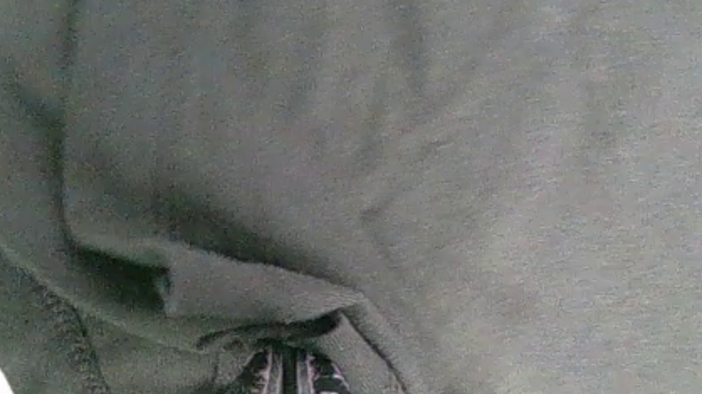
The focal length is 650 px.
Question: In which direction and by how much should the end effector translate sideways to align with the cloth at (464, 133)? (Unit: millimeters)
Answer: right: 40

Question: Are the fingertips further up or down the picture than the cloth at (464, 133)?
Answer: down

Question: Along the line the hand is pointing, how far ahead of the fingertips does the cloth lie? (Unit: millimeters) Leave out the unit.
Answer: 31

